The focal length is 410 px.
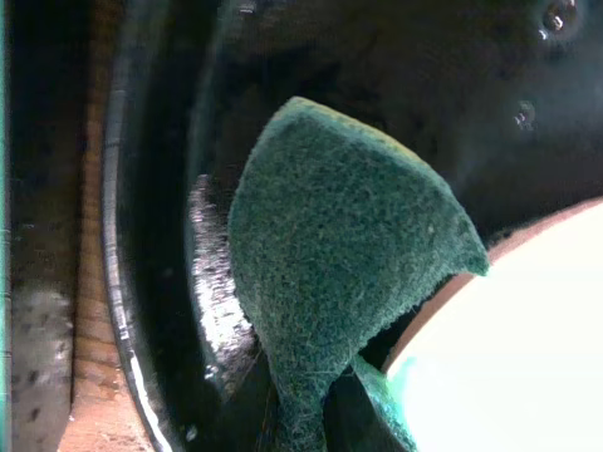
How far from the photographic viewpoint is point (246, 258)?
0.083 metres

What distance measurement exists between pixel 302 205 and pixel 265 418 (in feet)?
0.132

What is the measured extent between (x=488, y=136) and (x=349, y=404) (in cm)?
7.6

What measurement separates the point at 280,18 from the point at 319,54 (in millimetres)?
12

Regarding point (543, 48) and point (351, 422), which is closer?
point (351, 422)

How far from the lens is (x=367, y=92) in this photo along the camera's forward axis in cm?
9.9

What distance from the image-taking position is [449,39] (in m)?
0.100

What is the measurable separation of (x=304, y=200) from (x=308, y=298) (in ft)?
0.065

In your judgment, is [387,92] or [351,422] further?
[387,92]

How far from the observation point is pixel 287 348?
0.078m

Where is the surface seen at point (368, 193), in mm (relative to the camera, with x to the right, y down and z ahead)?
(14, -6, 83)

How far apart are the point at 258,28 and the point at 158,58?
0.078 feet

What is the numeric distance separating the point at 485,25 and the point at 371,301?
2.91 inches

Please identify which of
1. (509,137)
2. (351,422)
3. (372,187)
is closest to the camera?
(351,422)

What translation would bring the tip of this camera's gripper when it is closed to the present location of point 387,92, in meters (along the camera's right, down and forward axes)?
(0.022, -0.067, 0.005)

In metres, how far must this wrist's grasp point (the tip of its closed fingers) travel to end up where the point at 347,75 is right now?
0.071

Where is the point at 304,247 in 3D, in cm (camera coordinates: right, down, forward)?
(0.1, 0.4, 8.3)

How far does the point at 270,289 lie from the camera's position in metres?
0.082

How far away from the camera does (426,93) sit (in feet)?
0.333

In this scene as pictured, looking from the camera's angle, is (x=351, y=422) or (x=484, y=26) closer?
(x=351, y=422)

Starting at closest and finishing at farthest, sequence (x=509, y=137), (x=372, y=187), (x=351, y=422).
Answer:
(x=351, y=422) → (x=372, y=187) → (x=509, y=137)

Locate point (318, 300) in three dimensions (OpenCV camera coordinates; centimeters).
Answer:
(0.3, 1.5, 8.1)

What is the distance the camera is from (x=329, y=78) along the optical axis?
9.8cm

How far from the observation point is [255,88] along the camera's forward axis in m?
0.095

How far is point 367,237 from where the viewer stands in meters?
0.083
